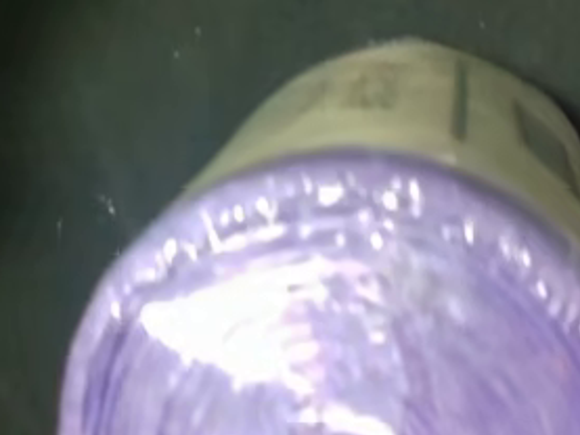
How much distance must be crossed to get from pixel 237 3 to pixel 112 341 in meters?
0.121

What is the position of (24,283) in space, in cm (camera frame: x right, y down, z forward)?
(-5.3, 1.3, 25.3)

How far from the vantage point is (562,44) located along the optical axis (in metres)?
0.231

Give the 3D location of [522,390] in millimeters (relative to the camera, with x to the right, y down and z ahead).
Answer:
(22, 16, 121)

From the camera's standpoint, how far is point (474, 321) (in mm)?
120

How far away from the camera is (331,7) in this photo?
0.768ft

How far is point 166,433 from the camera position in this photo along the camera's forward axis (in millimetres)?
127

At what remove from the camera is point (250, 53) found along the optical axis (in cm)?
23.8

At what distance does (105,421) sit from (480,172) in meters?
0.045

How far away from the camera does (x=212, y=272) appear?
12.3 cm

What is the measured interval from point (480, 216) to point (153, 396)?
0.120ft

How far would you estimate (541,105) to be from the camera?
0.707ft

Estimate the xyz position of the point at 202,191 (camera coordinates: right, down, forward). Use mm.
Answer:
(-9, -3, 126)

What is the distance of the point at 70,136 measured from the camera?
0.245m

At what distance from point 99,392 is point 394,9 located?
125mm

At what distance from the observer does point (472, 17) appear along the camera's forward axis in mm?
232
